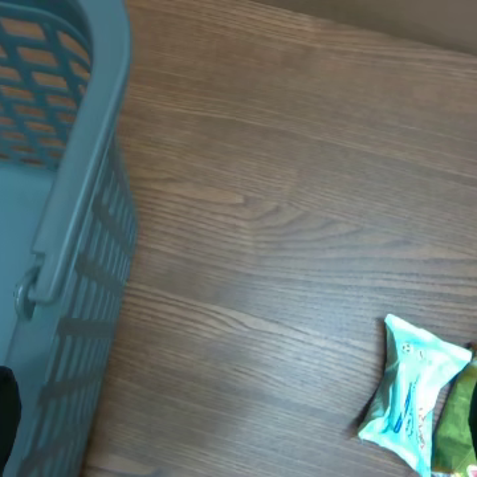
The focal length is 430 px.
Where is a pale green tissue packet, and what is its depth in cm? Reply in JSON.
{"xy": [425, 359], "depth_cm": 40.5}
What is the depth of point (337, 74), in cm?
51.4
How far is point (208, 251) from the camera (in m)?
0.459
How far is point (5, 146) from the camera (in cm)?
41.1
